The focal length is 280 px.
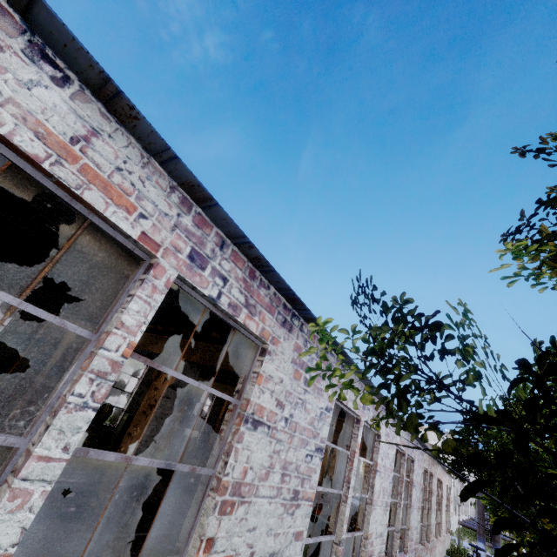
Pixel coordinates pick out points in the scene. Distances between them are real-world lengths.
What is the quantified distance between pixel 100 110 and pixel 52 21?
520 mm

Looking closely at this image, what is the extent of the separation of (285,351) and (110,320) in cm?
249

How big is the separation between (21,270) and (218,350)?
5.31 meters

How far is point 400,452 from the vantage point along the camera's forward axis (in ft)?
34.7

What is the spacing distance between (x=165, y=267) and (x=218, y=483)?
248 cm

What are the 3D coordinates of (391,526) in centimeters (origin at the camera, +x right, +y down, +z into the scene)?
(388, 852, 958)

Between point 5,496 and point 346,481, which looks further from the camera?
point 346,481

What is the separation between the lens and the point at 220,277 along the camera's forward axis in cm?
316

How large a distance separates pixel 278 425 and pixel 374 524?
20.0 feet

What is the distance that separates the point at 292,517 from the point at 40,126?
554 cm

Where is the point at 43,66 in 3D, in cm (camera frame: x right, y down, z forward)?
(-160, -145, 190)

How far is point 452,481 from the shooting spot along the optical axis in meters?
38.0

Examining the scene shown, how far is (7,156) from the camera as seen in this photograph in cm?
183

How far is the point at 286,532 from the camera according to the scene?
4105mm

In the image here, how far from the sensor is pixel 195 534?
2.93 metres

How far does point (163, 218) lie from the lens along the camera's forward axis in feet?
8.52

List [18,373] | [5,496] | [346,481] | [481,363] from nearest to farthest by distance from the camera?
[5,496] < [481,363] < [346,481] < [18,373]

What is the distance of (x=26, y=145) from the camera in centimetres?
182

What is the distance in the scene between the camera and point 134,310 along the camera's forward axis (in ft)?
7.75

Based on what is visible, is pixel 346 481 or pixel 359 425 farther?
pixel 359 425

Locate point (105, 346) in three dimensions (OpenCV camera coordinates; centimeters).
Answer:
(-135, 53, 218)

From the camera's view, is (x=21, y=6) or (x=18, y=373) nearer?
(x=21, y=6)

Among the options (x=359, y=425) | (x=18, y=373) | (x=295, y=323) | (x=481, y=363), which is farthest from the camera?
(x=18, y=373)
